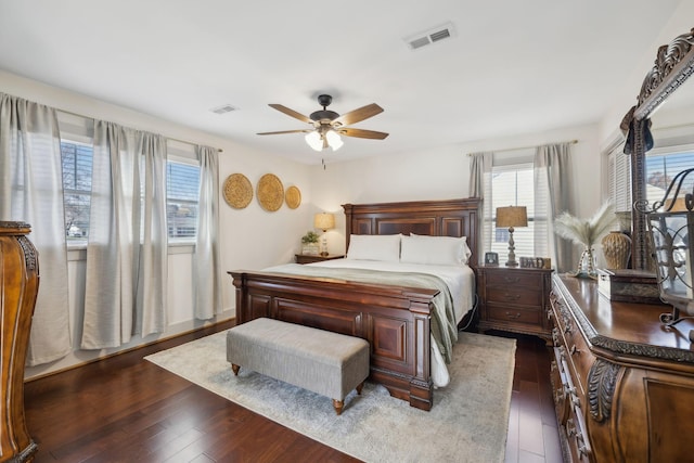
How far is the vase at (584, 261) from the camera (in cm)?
224.8
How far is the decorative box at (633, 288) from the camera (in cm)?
129.6
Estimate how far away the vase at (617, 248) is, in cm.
178.7
